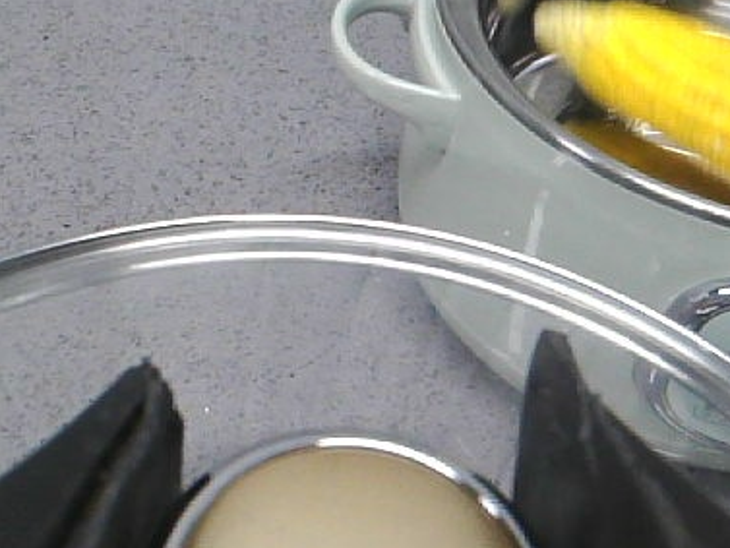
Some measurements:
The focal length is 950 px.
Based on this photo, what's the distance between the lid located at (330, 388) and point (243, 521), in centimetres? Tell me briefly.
It comes to 27.3 cm.

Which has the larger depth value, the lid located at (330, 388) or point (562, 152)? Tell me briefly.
The lid located at (330, 388) is further away.

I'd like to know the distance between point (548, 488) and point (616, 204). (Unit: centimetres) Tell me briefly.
I get 16.7 cm.

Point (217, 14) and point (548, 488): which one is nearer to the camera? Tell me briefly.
I'd say point (548, 488).

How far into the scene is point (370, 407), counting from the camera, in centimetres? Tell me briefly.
Estimated at 36.7 cm.

